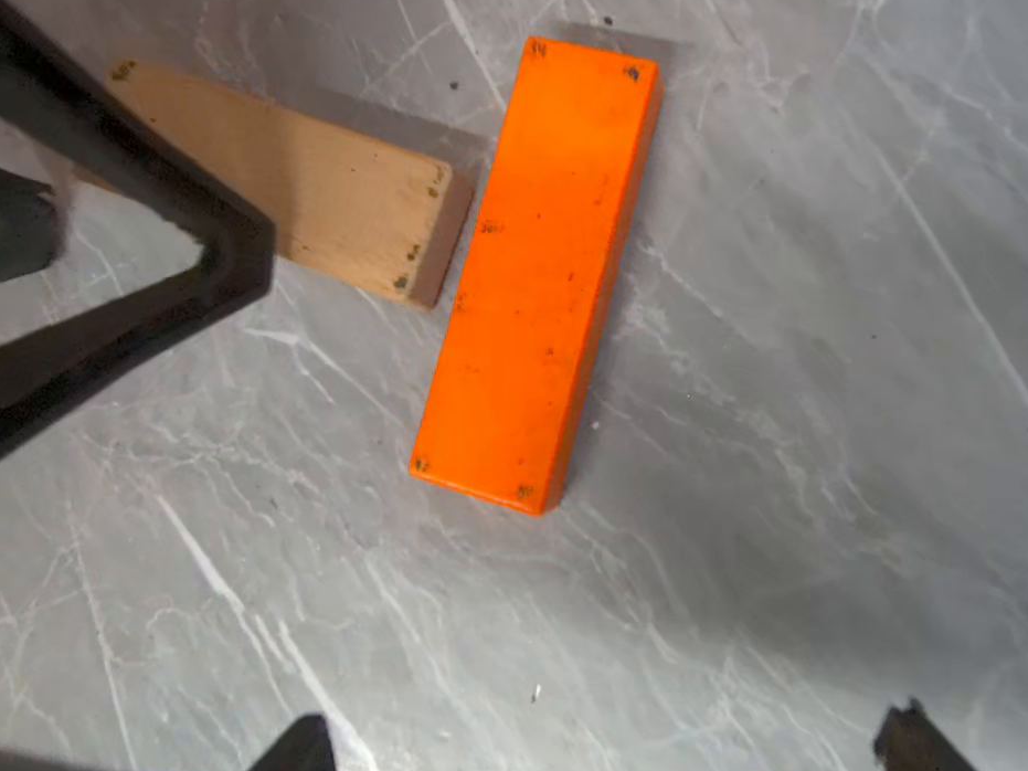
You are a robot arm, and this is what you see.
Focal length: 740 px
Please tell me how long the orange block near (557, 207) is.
3.5 in.
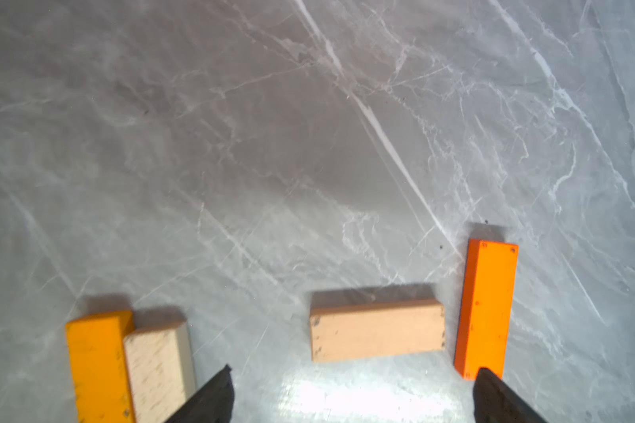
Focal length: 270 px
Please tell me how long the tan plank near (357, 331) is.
3.5 in.
